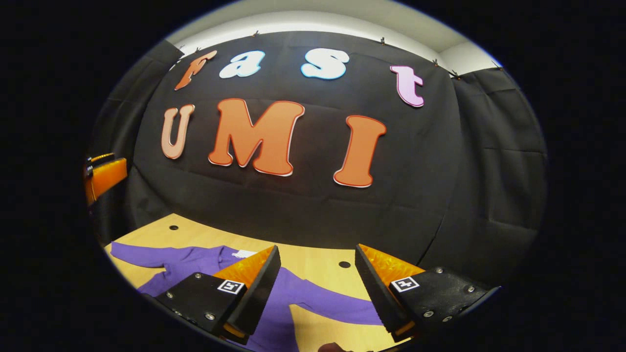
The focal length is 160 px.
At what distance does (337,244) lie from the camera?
69.5 cm

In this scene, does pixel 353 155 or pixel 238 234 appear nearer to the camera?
pixel 353 155

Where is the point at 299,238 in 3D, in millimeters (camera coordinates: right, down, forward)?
(-68, 302, 679)

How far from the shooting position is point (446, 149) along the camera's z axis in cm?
53.5

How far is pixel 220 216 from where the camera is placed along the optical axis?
631 mm

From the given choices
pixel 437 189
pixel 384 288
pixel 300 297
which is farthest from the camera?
pixel 437 189

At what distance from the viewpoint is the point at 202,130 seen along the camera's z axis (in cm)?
49.8

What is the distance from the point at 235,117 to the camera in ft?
1.610

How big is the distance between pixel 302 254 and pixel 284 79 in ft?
2.652

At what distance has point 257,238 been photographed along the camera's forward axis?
677 mm

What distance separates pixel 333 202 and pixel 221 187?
1.535 feet

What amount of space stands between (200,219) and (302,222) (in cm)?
55.0

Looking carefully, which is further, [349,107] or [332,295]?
[349,107]

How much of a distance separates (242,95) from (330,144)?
40.6cm

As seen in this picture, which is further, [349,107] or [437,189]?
[437,189]

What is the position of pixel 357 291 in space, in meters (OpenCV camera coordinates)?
(0.147, 0.427, 0.389)

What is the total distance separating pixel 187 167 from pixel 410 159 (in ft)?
3.182

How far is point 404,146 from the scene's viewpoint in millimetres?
535

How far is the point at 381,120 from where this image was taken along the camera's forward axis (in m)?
0.507

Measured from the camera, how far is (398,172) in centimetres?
56.6

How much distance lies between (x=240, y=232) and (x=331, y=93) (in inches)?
31.03

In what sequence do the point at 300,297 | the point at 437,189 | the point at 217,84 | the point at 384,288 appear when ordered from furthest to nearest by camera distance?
the point at 437,189, the point at 217,84, the point at 300,297, the point at 384,288

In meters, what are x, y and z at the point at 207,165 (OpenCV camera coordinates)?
(-0.449, -0.071, 0.546)
